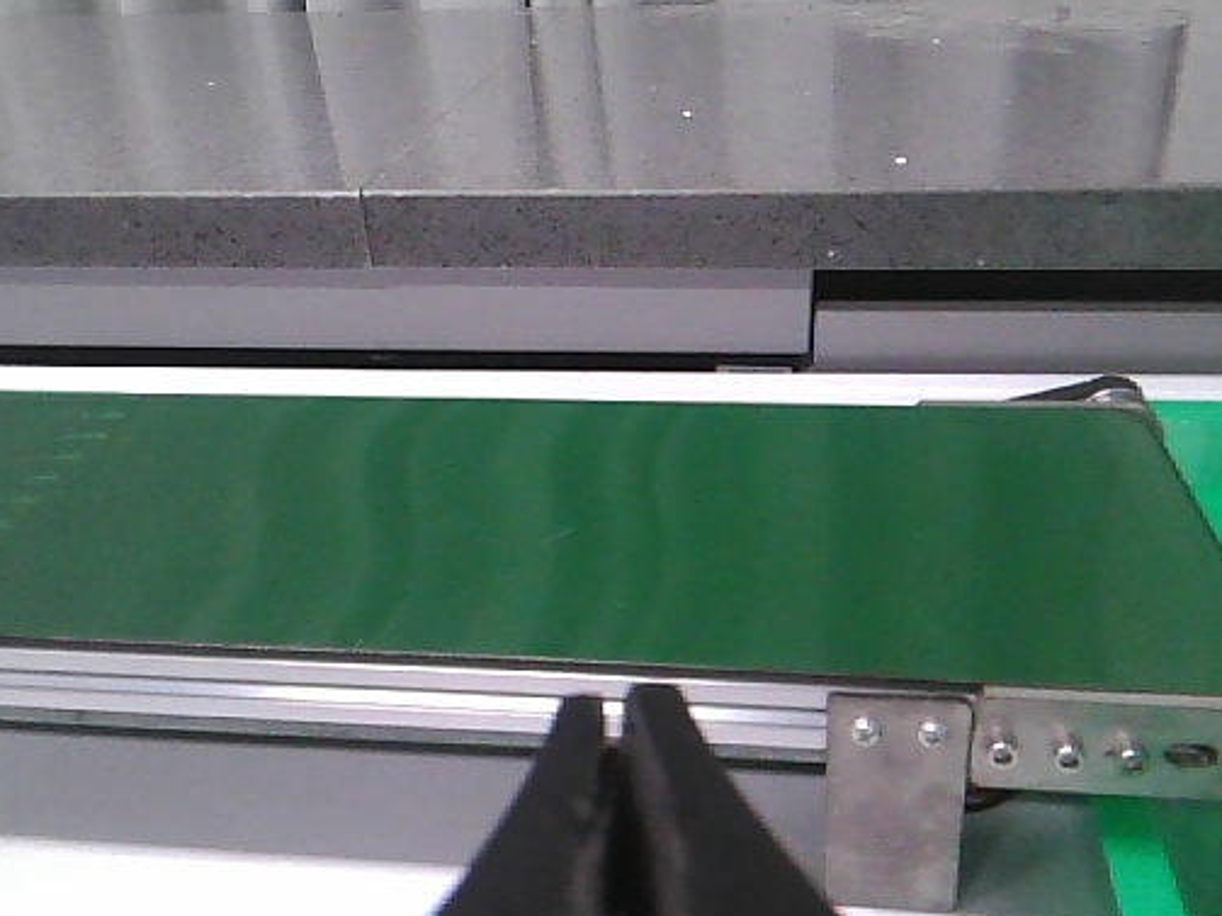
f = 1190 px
[request] Quick check: width of the metal bracket?
[reply] 3.3 centimeters
[request] Estimate depth: the metal bracket.
[reply] 29.3 centimeters
